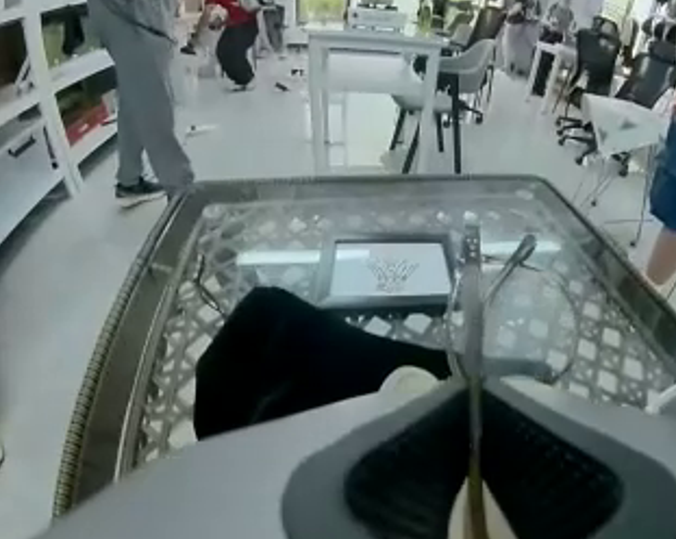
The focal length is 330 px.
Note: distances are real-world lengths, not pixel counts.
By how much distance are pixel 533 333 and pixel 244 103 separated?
323.4 centimetres

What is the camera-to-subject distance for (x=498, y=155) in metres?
2.037

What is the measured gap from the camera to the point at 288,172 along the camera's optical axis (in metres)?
1.944

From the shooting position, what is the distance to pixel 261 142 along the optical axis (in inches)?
88.62

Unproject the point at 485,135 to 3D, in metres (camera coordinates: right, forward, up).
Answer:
(1.144, 2.290, 1.084)

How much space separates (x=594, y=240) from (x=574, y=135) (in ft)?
8.609

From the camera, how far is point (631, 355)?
24.6 centimetres

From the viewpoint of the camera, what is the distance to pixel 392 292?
12.59 inches

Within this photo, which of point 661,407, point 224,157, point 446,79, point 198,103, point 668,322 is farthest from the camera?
point 198,103

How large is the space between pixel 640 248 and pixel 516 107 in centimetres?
238.3

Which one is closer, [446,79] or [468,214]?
[468,214]

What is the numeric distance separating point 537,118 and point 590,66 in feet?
2.708

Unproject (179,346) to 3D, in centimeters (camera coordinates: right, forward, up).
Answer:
(-15.0, 32.0, -7.3)

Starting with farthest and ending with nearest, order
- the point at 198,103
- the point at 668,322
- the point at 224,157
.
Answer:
the point at 198,103
the point at 224,157
the point at 668,322

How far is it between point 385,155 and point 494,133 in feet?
3.526

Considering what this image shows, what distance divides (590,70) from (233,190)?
308.2cm

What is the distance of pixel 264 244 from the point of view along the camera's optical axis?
1.349ft

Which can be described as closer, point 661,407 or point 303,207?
point 661,407

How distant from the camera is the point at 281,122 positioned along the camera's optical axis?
251.3 cm

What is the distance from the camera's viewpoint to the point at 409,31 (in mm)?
1220

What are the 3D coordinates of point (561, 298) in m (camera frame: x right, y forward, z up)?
(0.250, 0.316, -0.043)

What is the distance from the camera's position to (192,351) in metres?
0.317

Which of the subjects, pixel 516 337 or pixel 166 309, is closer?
pixel 516 337
